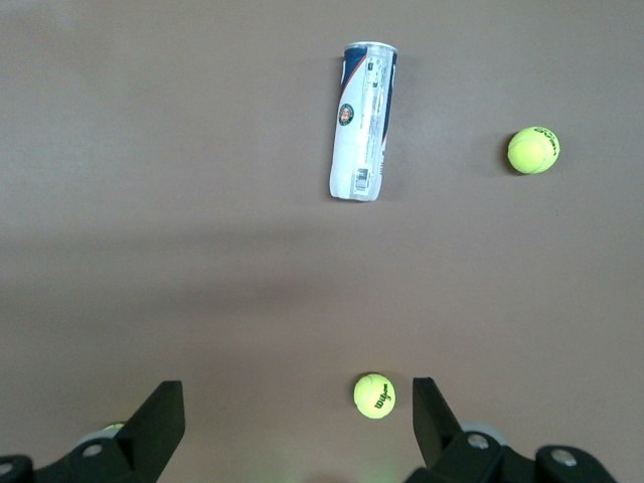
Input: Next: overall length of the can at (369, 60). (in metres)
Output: approx. 0.211 metres
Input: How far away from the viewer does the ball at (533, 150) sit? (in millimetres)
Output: approx. 537 millimetres
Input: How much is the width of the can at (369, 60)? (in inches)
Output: approx. 2.8 inches
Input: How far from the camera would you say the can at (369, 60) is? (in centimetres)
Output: approx. 51.8 centimetres
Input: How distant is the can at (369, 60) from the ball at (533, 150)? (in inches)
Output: approx. 10.2 inches
